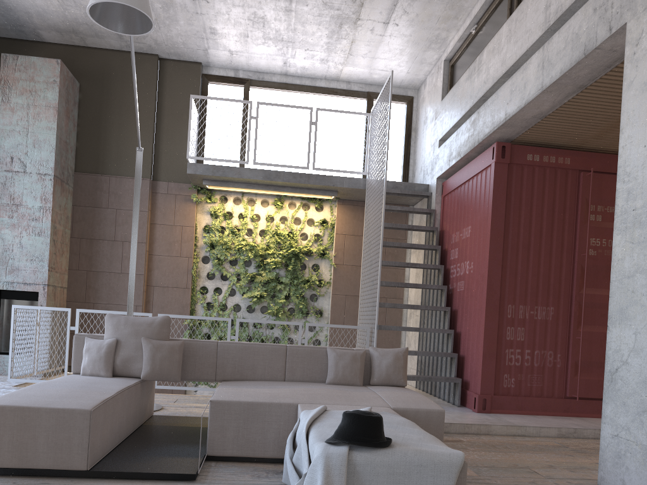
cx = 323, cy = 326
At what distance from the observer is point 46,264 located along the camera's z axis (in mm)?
7879

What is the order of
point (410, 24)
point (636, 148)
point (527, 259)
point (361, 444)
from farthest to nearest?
point (410, 24)
point (527, 259)
point (636, 148)
point (361, 444)

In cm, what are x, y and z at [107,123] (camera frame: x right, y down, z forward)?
(-341, -319, 873)

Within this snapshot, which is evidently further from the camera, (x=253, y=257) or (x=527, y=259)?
(x=253, y=257)

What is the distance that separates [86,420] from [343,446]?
170cm

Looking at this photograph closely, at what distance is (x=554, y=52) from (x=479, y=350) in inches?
122

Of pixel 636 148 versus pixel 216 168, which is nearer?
pixel 636 148

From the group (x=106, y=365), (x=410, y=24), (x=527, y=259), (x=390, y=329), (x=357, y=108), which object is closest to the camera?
(x=106, y=365)

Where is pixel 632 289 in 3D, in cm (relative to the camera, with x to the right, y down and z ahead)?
(203, -24, 365)

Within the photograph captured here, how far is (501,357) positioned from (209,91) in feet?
21.1

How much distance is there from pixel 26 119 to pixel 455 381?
22.7 feet

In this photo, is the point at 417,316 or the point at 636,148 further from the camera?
the point at 417,316

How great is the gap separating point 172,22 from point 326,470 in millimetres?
7664

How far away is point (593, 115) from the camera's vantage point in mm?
5535

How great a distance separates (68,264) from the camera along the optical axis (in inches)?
342

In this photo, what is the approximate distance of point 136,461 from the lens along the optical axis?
11.7 feet

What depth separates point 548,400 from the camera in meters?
6.41

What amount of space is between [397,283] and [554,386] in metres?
2.31

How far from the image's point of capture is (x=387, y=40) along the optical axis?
7.94 meters

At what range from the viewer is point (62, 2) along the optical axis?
7.48 m

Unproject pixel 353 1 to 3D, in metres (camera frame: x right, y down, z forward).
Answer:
(0.38, -4.13, 7.05)

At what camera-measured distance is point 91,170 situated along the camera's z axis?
8.71 m

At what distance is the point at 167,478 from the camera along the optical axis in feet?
11.0
